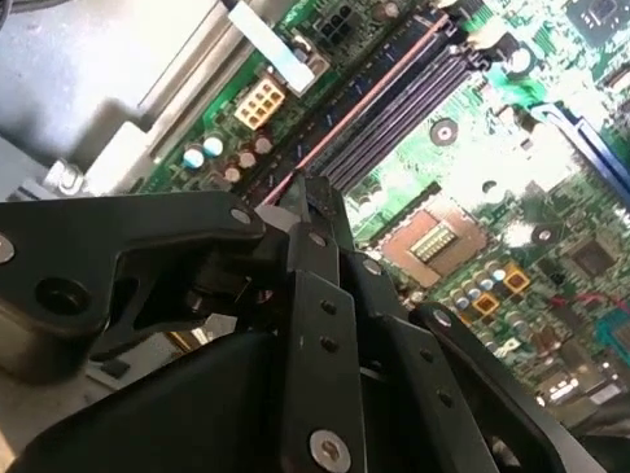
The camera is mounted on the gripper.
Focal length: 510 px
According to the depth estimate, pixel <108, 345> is 8.9 centimeters from the camera.
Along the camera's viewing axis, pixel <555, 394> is 29.6 centimeters out.
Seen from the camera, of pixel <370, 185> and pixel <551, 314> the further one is pixel <551, 314>.
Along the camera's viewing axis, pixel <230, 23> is 20.2 centimeters out.
